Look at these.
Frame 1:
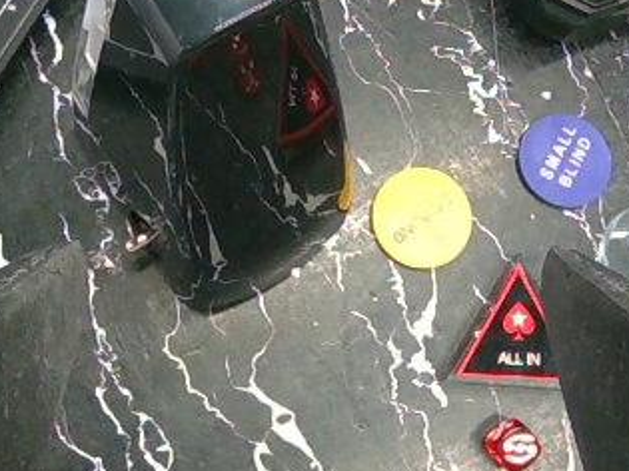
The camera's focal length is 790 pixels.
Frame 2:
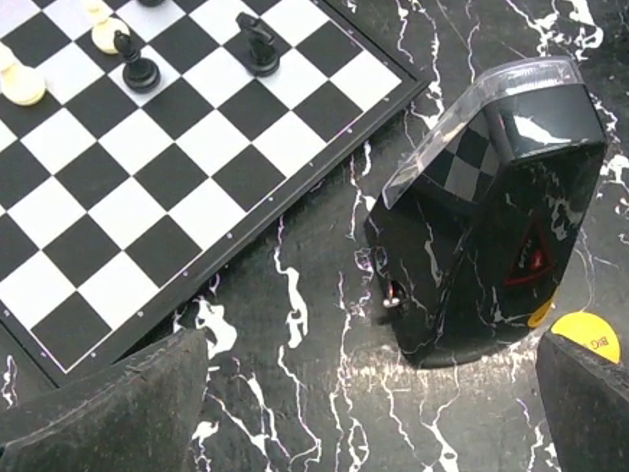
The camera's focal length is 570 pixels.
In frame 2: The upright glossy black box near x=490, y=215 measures 89 millimetres across.
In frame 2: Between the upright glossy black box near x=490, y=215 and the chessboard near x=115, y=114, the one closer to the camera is the upright glossy black box.
